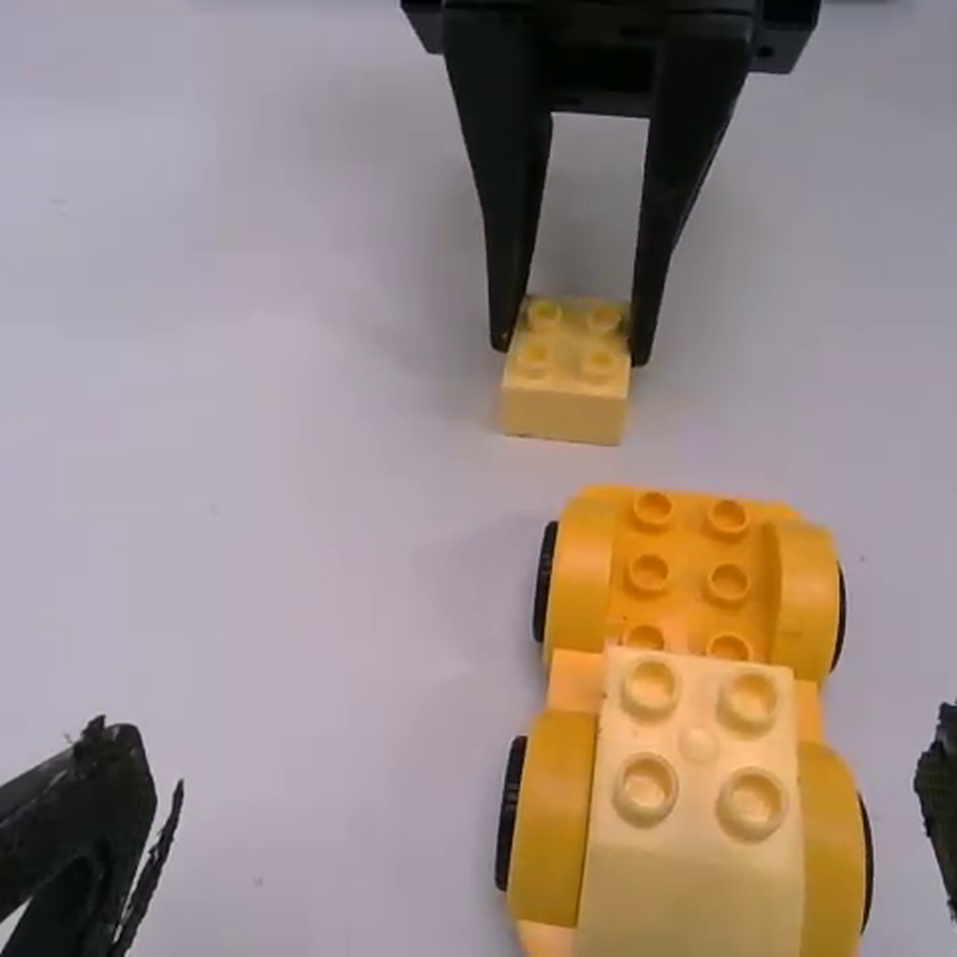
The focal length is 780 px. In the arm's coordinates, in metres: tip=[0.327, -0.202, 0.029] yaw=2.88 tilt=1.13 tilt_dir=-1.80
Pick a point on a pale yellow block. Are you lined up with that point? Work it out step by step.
Pale yellow block: pixel (694, 816)
Going straight down, the gripper lands at: (542, 847)
Offset right in the picture ≈ 0.023 m
Offset up in the picture ≈ 0.002 m
Picture right, in the arm's axes = (cos(yaw), sin(yaw)) = (cos(2.88), sin(2.88)) = (-0.966, 0.259)
Picture up, in the arm's axes = (-sin(yaw), cos(yaw)) = (-0.259, -0.966)
Move = offset right · picture right + offset up · picture up = 0.023 · (-0.966, 0.259) + 0.002 · (-0.259, -0.966) = (-0.023, 0.004) m
Target = tip + move = (0.327, -0.202) + (-0.023, 0.004) = (0.304, -0.198) m
Length of the move = √((-0.023)² + 0.004²) = 0.023 m
Lined up (within 0.02 m)? 0.023 ≥ 0.02, so no
